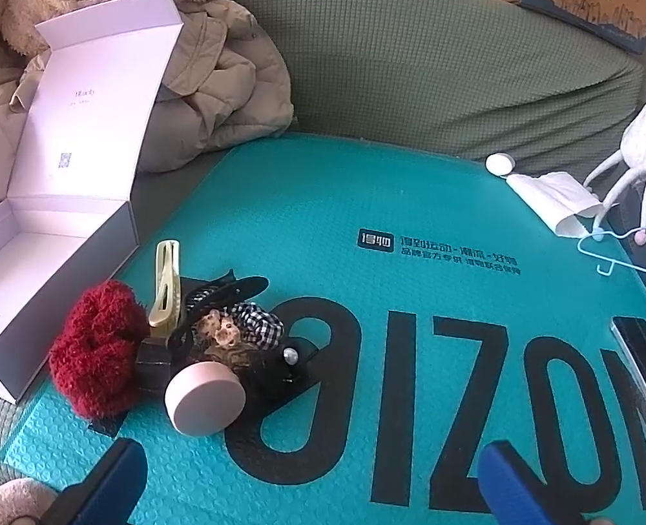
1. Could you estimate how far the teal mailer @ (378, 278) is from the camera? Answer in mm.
385 millimeters
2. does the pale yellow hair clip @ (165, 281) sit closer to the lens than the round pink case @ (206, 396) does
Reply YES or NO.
NO
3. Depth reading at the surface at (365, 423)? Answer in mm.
258 millimeters
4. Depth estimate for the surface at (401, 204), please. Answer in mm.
511 millimeters
